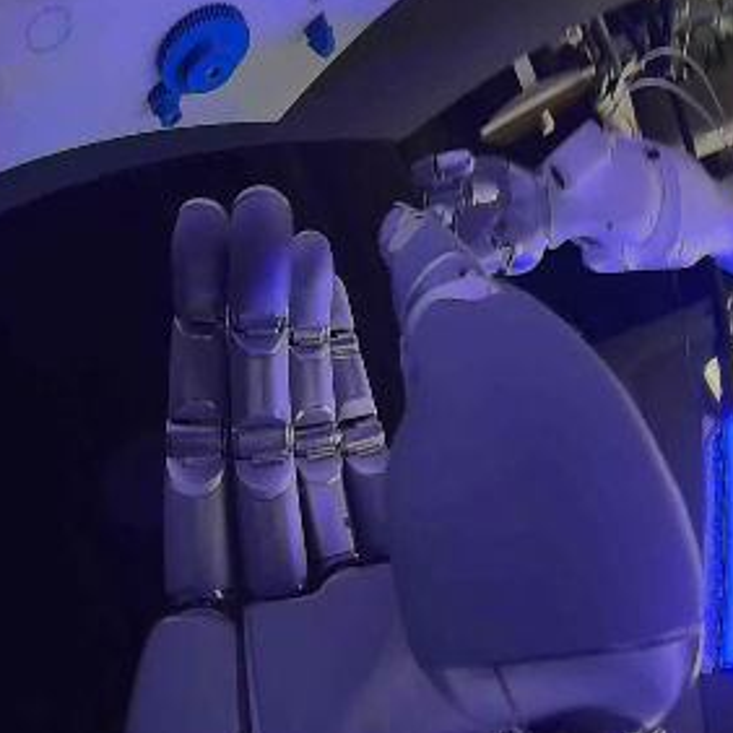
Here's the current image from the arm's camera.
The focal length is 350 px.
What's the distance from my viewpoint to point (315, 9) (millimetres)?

209 millimetres

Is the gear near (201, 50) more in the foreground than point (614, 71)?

yep

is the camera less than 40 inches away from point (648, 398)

nope

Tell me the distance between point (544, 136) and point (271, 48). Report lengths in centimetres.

210.4 centimetres

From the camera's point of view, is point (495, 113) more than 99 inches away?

nope

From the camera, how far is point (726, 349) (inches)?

17.0 inches

